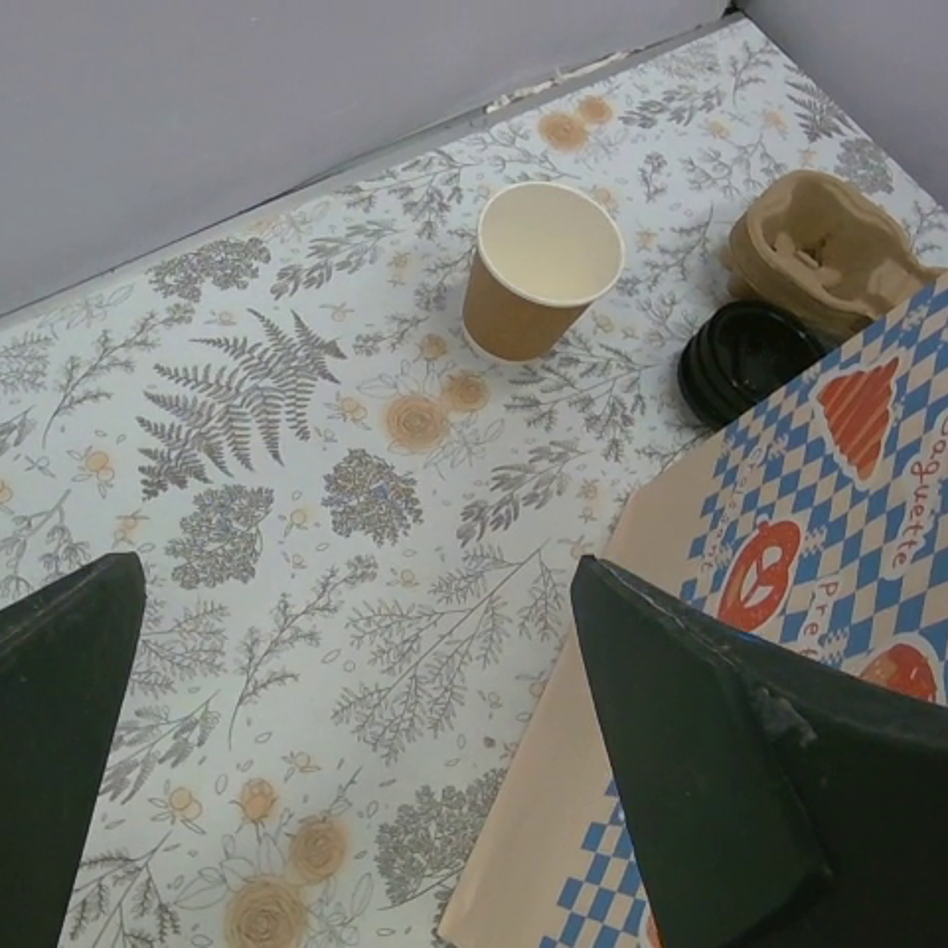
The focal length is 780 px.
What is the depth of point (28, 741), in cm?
9.9
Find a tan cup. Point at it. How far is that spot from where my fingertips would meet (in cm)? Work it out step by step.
Where the fingertips would meet: pixel (358, 575), depth ≈ 14.9 cm
Tan cup: pixel (550, 255), depth ≈ 48.9 cm
Forward = object depth - fingertip depth = 48.9 - 14.9 = 34.0 cm
Right of the fingertips ≈ 11.8 cm
Down from the fingertips ≈ -16.0 cm
Straight-line distance = √(forward² + right² + down²) = √(34.0² + 11.8² + (-16.0)²) = 39.4 cm
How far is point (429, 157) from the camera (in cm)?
57.7
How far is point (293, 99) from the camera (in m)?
0.498
